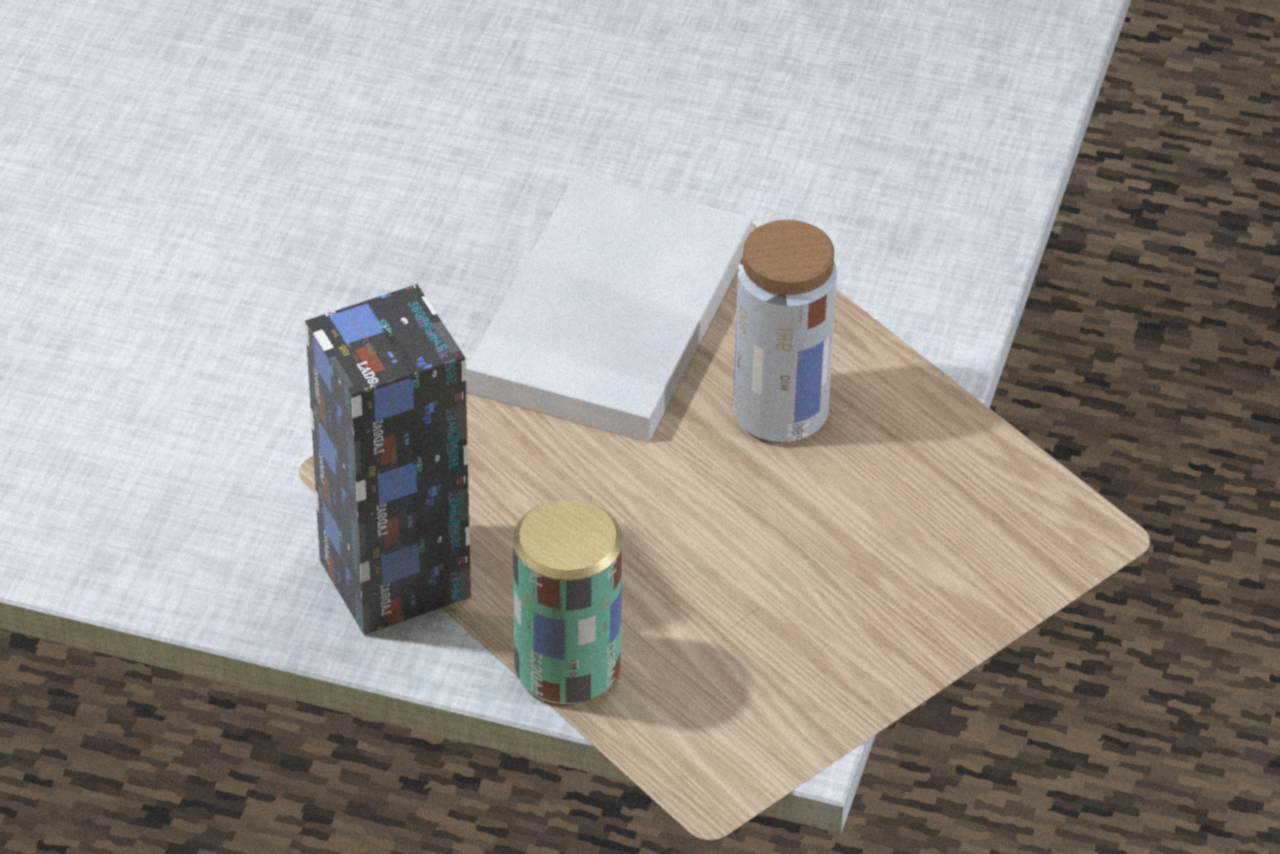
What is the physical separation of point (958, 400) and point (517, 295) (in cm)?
30.2

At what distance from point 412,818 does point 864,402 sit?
41.76 inches

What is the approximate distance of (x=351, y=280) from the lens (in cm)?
287.4

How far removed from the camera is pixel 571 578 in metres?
2.526

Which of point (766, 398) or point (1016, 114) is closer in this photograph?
point (766, 398)

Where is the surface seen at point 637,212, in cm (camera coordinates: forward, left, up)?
(289.1, 0.2, 14.6)

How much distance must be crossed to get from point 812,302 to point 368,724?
1232 millimetres

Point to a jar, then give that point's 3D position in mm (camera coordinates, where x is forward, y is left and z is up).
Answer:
[784, 330], at (2692, -92, 61)

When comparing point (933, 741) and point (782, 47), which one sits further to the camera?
point (933, 741)

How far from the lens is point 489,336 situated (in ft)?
9.201

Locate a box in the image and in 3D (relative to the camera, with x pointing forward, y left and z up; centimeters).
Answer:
(609, 306), at (282.6, 2.0, 8.0)

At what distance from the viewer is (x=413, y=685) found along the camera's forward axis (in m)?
2.622

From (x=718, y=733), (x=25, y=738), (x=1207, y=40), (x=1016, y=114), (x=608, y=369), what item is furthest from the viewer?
(x=1207, y=40)

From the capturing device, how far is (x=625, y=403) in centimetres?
276.3

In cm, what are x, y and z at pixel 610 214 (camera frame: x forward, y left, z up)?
(288.9, 2.0, 14.5)

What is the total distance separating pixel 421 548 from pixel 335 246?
35.0 centimetres

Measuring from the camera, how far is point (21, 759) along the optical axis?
377.4 centimetres

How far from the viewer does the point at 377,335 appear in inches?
99.63

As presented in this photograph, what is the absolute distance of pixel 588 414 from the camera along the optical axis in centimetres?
277.3
